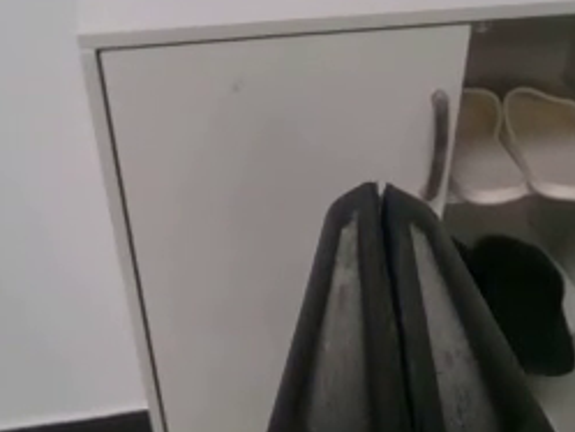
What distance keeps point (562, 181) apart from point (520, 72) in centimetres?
23.2

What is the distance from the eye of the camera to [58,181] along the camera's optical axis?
2.910ft

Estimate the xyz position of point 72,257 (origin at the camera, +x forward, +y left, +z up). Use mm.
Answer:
(961, 269, -53)

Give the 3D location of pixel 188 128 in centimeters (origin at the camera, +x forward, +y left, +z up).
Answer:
(53.0, 6.8, 6.1)

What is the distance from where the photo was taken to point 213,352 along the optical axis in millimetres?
675

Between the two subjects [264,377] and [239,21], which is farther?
[264,377]

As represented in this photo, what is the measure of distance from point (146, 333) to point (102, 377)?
51.9 cm

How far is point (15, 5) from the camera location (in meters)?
0.756

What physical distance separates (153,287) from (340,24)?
0.256 metres

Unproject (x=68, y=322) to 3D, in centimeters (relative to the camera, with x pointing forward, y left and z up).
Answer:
(102.6, 29.5, -14.4)

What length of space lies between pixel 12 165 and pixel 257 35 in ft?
1.525

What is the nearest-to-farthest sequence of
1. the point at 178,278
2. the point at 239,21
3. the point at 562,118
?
1. the point at 239,21
2. the point at 178,278
3. the point at 562,118

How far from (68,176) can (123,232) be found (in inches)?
13.82

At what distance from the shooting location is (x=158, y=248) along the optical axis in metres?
0.588

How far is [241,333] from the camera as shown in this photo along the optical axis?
26.36 inches

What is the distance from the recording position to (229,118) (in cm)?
53.4

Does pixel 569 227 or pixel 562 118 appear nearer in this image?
pixel 562 118

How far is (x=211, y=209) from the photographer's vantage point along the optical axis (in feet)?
1.899

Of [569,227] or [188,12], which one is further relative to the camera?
[569,227]

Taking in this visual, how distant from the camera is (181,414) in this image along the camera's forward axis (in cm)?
71.8

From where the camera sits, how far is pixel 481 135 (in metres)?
0.783

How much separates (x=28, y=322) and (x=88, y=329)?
7.9 cm

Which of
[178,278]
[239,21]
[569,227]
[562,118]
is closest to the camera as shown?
[239,21]
